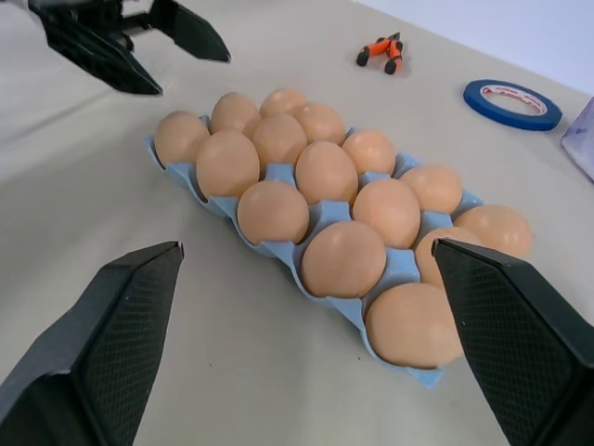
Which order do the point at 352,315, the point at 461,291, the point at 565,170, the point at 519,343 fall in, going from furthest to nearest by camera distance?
the point at 565,170 → the point at 352,315 → the point at 461,291 → the point at 519,343

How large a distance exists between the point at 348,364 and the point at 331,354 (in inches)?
0.40

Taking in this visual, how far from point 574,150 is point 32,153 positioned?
515 mm

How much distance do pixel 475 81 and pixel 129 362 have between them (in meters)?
0.55

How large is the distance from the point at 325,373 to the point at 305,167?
12.4 cm

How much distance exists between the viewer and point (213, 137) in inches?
9.42

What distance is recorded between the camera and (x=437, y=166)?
9.94 inches

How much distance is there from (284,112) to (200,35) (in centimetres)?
8.4

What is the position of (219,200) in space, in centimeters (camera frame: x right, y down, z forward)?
(-4.5, -1.4, 23.0)

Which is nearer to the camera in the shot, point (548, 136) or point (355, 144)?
point (355, 144)

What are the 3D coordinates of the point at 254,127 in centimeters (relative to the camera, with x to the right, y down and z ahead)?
(-2.8, -7.1, 27.5)

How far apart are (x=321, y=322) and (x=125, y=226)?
145mm

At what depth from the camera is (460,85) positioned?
487mm

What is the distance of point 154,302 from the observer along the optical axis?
8.1 cm

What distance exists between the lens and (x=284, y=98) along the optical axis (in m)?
0.30

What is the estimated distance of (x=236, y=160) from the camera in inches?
9.16

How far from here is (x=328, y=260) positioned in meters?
0.19

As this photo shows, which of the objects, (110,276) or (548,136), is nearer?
(110,276)

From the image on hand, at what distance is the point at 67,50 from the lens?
0.691ft

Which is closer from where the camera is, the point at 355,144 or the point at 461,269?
the point at 461,269

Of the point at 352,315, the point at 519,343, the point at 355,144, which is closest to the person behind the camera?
the point at 519,343

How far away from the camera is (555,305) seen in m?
0.06

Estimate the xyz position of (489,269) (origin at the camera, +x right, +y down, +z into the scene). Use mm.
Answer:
(41, 10, 76)
